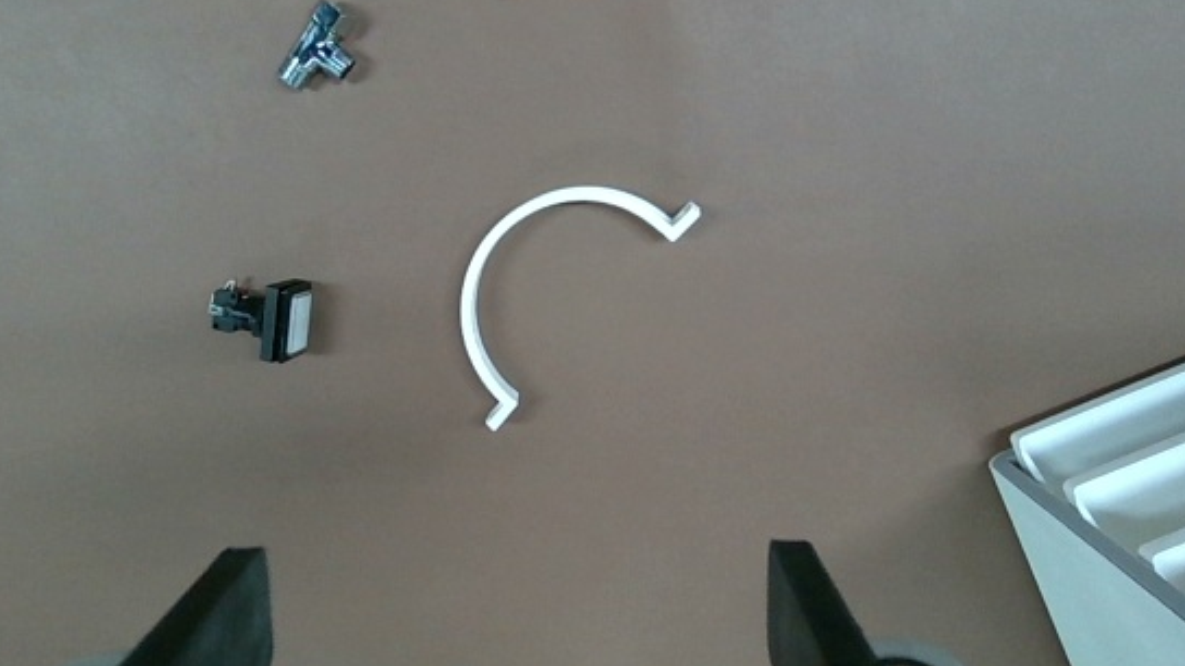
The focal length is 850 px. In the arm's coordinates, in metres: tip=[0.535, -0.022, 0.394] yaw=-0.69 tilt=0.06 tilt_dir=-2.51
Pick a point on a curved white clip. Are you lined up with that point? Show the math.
Curved white clip: pixel (672, 227)
Going straight down, the gripper lands at: (568, 250)
Offset right in the picture ~ 0.066 m
Offset up in the picture ~ 0.017 m
Picture right, in the arm's axes = (cos(yaw), sin(yaw)) = (cos(-0.69), sin(-0.69)) = (0.771, -0.637)
Picture up, in the arm's axes = (-sin(yaw), cos(yaw)) = (0.637, 0.771)
Move = offset right * picture right + offset up * picture up = 0.066 * (0.771, -0.637) + 0.017 * (0.637, 0.771) = (0.062, -0.029) m
Target = tip + move = (0.535, -0.022) + (0.062, -0.029) = (0.597, -0.051) m
Length of the move = sqrt(0.062**2 + (-0.029)**2) = 0.068 m
Lined up (within 0.02 m)? 0.068 >= 0.02, so no
